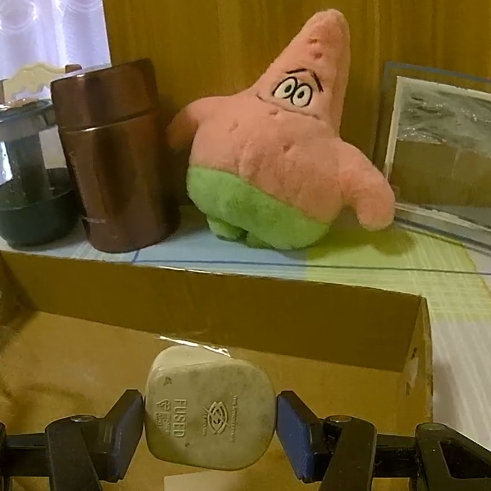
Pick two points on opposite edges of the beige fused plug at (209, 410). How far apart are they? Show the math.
True size ≈ 3.9 cm
Edges: (200, 467), (219, 353)
Apparent size = √((219 − 200)² + (467 − 353)²) = 116 px
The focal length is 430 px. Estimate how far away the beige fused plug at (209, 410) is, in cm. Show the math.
Depth = focal length × true size ÷ apparent size = 430 × 3.9 ÷ 116 = 14.5 cm
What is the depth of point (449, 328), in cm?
29.4
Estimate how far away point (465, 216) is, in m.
0.374
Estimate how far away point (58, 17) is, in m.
1.073
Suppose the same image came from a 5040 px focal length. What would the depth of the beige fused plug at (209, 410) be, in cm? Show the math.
Depth = focal length × true size ÷ apparent size = 5040 × 3.9 ÷ 116 = 169.4 cm
